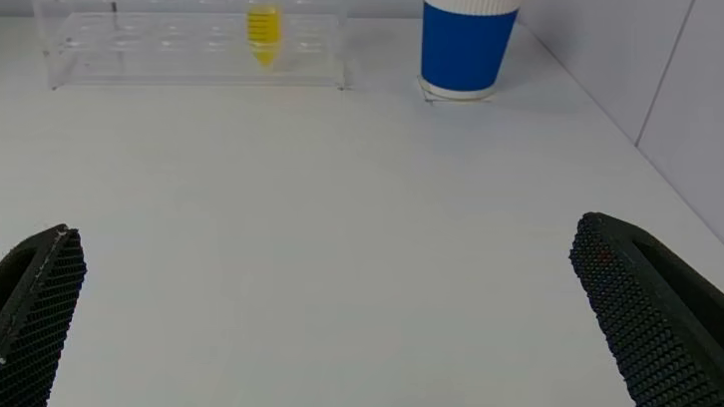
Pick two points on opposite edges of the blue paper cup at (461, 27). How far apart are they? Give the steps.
Physical size: about 6.2 cm
Opposite edges: (423, 26), (510, 29)
Size in pixels = sqrt((510 - 423)^2 + (29 - 26)^2) = 87 px
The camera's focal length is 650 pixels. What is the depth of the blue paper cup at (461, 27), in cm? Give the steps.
Distance from the camera = focal length * physical size / size in pixels = 650 * 6.2 / 87 = 46.3 cm
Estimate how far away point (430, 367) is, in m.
0.286
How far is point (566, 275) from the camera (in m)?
0.337
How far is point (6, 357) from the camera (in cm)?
9.1
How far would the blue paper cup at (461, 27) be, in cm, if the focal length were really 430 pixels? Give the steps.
Distance from the camera = focal length * physical size / size in pixels = 430 * 6.2 / 87 = 30.6 cm
